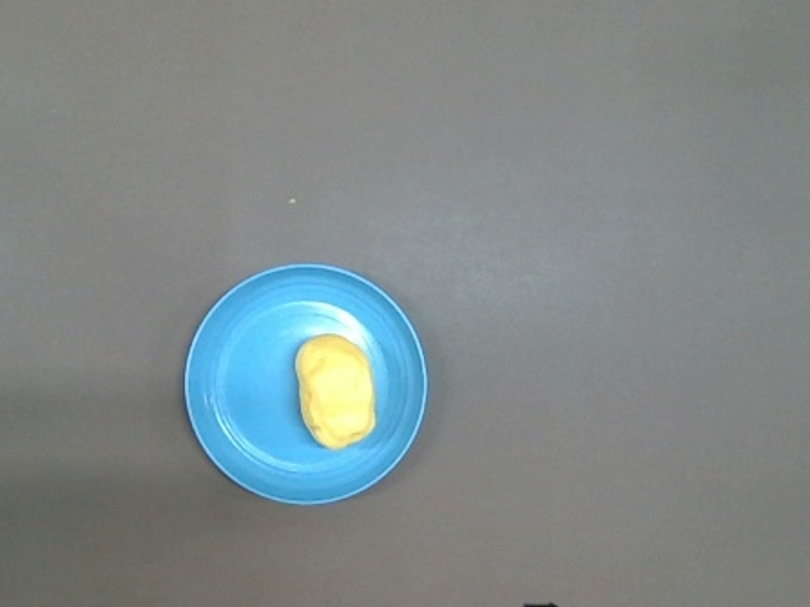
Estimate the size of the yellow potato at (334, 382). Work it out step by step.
Physical span ≈ 8.8 cm
Opposite edges: (329, 336), (343, 446)
Apparent span = sqrt((343 - 329)^2 + (446 - 336)^2) = 111 px
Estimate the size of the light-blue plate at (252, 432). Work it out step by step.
Physical span ≈ 19.9 cm
Opposite edges: (185, 385), (426, 385)
Apparent span = 426 - 185 = 241 px
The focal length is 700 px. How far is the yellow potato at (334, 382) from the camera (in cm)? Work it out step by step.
Distance from the camera = focal length * physical span / apparent span = 700 * 8.8 / 111 = 55.5 cm
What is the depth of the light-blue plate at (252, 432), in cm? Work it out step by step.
Distance from the camera = focal length * physical span / apparent span = 700 * 19.9 / 241 = 57.8 cm
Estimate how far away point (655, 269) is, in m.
0.602
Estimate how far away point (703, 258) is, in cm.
60.3
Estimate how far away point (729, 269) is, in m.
0.605
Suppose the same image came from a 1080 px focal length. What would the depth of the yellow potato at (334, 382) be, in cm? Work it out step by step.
Distance from the camera = focal length * physical span / apparent span = 1080 * 8.8 / 111 = 85.6 cm
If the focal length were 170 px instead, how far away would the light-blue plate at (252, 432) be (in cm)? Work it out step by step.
Distance from the camera = focal length * physical span / apparent span = 170 * 19.9 / 241 = 14.0 cm
